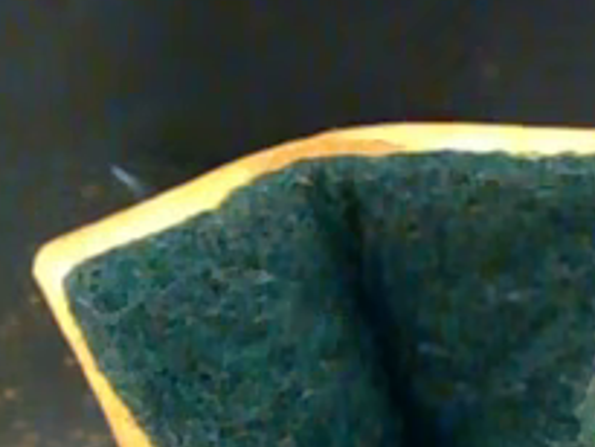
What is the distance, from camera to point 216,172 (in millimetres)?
157

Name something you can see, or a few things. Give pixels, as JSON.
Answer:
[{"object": "sponge", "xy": [381, 396]}]

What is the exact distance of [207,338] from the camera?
87 millimetres

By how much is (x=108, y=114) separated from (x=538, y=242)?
0.09 m

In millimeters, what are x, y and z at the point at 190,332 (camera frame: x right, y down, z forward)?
(-10, 10, 88)

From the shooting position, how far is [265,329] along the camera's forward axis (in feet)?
0.29

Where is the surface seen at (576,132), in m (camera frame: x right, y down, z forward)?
(0.045, -0.015, 0.152)

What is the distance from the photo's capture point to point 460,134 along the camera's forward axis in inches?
6.00

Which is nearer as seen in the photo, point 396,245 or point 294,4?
point 396,245

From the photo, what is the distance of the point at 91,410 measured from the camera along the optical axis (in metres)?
0.16

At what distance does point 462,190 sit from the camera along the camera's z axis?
0.295ft

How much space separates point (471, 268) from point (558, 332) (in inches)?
0.40

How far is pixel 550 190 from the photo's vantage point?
0.288 ft

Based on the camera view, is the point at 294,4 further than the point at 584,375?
Yes

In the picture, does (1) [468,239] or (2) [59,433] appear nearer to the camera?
(1) [468,239]

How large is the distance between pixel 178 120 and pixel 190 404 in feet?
0.25

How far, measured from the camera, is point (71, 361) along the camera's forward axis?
0.16 metres
